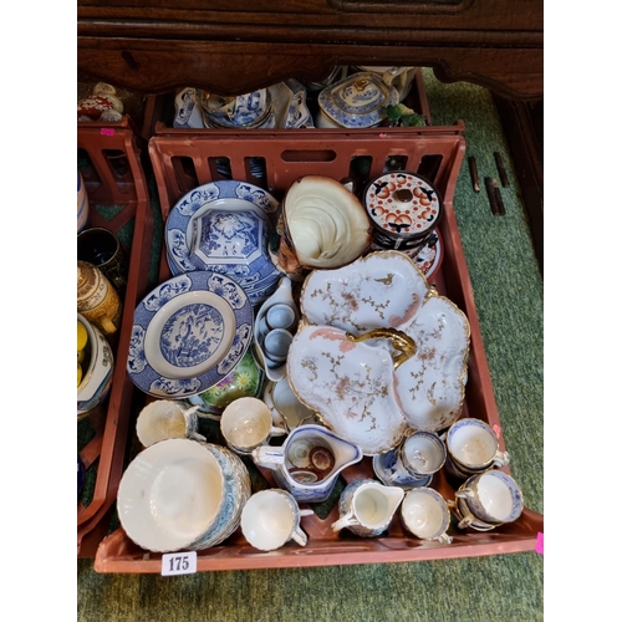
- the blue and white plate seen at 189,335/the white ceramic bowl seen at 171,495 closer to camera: the white ceramic bowl
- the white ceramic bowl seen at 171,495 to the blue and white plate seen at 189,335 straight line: 27 cm
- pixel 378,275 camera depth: 97 cm
